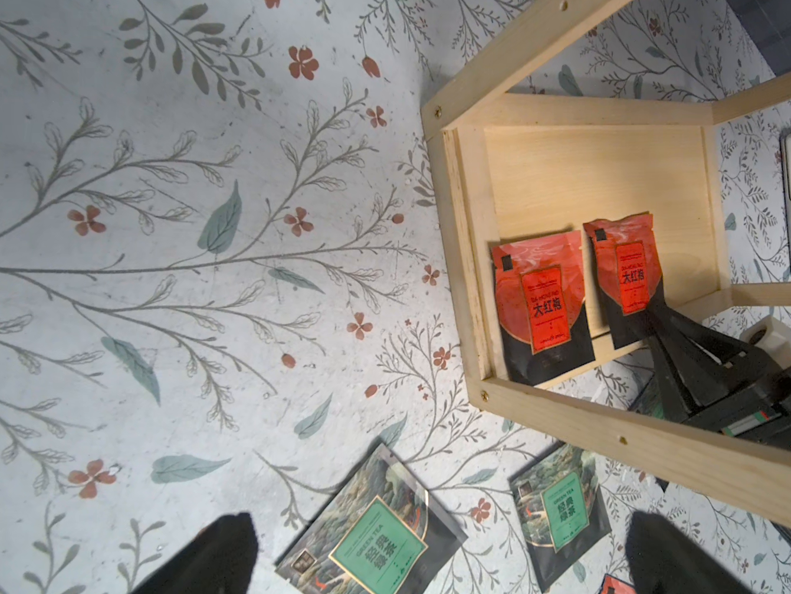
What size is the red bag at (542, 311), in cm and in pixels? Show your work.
True size ≈ 8.8 cm
Opposite edges: (535, 239), (550, 378)
Size in pixels = √((550 − 535)² + (378 − 239)²) = 140 px
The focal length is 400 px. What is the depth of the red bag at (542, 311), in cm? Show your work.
Distance from the camera = focal length × true size ÷ size in pixels = 400 × 8.8 ÷ 140 = 25.1 cm
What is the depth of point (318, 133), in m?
0.216
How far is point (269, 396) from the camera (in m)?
0.205
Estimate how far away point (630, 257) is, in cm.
30.0
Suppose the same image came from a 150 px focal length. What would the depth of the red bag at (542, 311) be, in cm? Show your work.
Distance from the camera = focal length × true size ÷ size in pixels = 150 × 8.8 ÷ 140 = 9.4 cm
